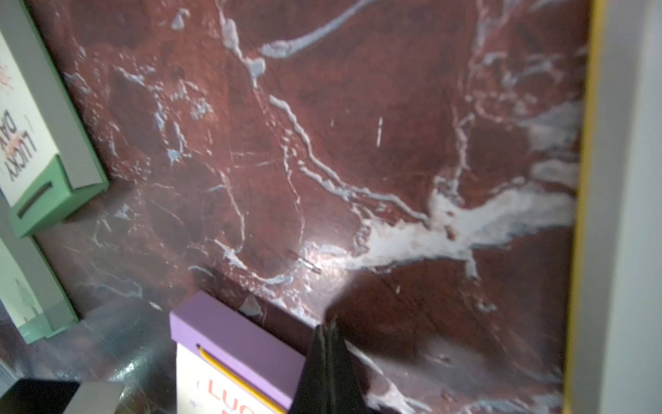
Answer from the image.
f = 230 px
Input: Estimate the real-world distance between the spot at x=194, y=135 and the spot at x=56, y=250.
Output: 18.4 centimetres
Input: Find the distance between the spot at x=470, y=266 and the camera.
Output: 7.0 centimetres
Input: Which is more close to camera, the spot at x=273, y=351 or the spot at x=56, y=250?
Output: the spot at x=273, y=351
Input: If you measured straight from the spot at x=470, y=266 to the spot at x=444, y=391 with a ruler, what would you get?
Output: 4.8 centimetres
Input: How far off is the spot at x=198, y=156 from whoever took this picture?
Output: 10.1 centimetres
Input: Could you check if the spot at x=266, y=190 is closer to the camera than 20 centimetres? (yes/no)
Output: yes
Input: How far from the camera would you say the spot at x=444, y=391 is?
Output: 8.4 centimetres
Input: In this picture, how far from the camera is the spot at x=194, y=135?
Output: 9.8 centimetres
